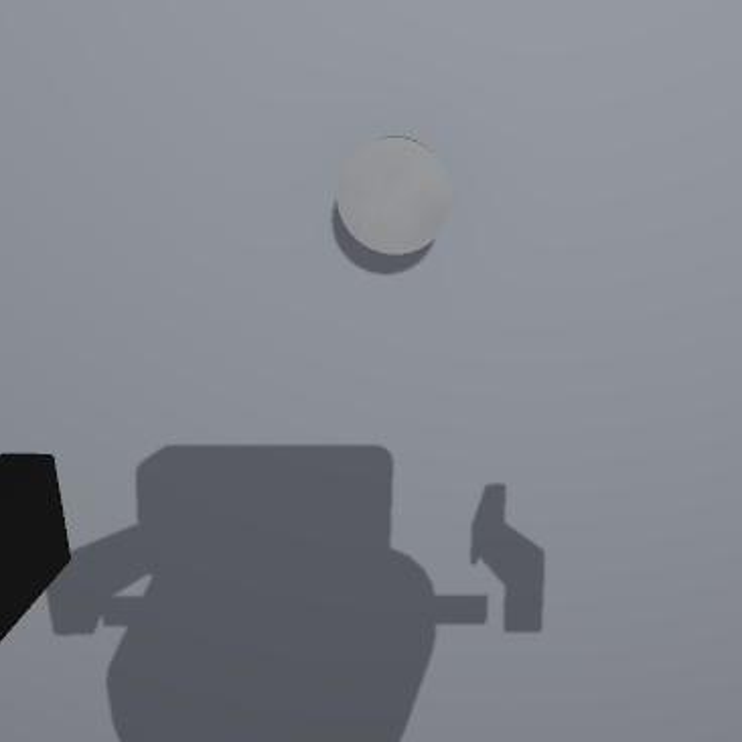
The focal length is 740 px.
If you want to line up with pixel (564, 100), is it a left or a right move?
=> right
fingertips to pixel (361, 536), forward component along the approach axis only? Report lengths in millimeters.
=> 190 millimeters
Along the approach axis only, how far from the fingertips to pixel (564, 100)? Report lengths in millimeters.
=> 195 millimeters
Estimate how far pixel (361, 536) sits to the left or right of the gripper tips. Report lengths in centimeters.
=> left by 3.6 centimeters
